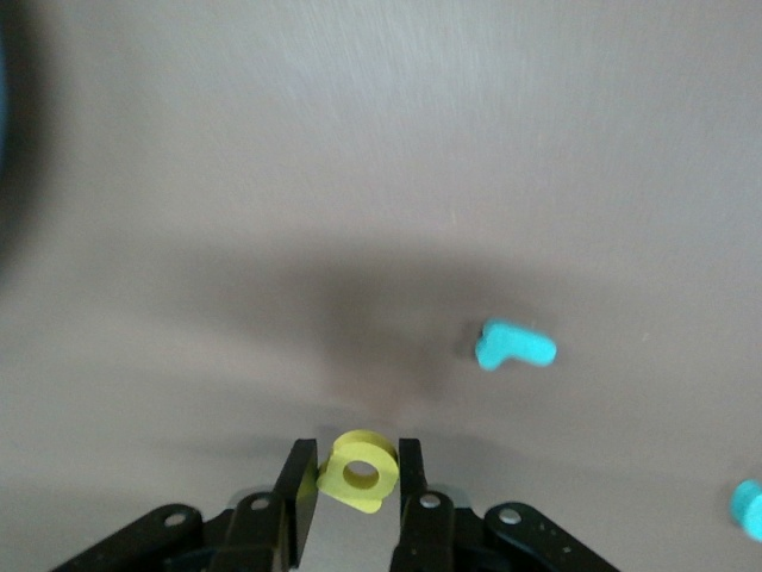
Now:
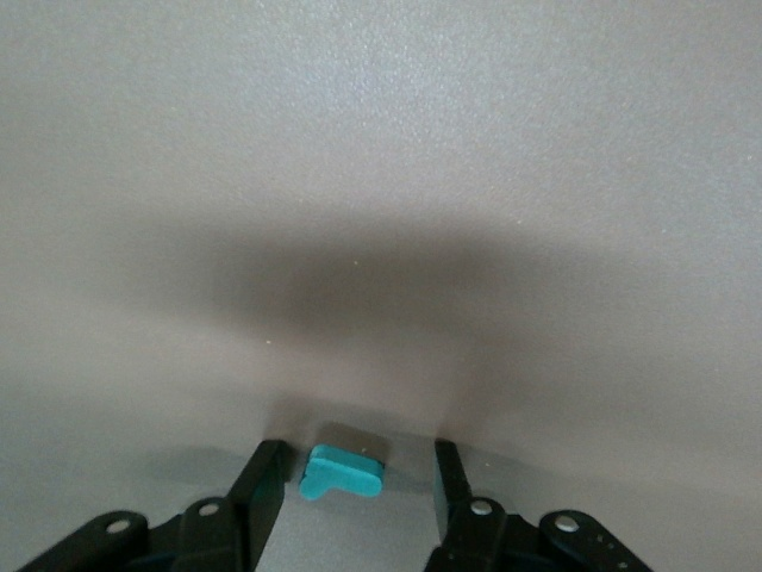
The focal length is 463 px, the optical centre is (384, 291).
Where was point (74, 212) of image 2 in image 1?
[286, 92]
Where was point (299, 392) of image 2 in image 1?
[480, 266]
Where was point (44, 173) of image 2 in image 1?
[262, 54]
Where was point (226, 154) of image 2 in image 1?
[433, 33]
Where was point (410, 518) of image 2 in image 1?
[572, 392]
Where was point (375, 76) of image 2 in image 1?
out of view
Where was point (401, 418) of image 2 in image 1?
[572, 290]
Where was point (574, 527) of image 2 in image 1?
on the gripper
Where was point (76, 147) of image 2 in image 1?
[295, 28]
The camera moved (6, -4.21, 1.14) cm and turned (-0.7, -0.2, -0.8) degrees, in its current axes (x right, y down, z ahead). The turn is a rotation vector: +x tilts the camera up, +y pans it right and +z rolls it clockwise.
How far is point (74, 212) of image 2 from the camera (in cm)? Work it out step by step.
Same point in image 1: (286, 92)
Lens distortion: small
Without the rotation = (286, 92) rotated by (0.7, 0.2, 0.8) degrees = (290, 84)
Shift in x = 290 - 74 = 216 px
Pixels from centre = 290 - 384 = -94 px
Depth = (focal length · move right - pixels from centre · move ahead) / shift = (463 · 6 - (-94) · 1.14) / 216 = (2778 - (-107.16)) / 216 = 2885.16 / 216 = 13.4 cm
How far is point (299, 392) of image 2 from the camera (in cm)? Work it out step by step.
Same point in image 1: (480, 266)
Lens distortion: small
Without the rotation = (480, 266) rotated by (0.7, 0.2, 0.8) degrees = (482, 262)
Shift in x = 482 - 299 = 183 px
Pixels from centre = 482 - 384 = 98 px
Depth = (focal length · move right - pixels from centre · move ahead) / shift = (463 · 6 - 98 · 1.14) / 183 = (2778 - 111.72) / 183 = 2666.28 / 183 = 14.6 cm
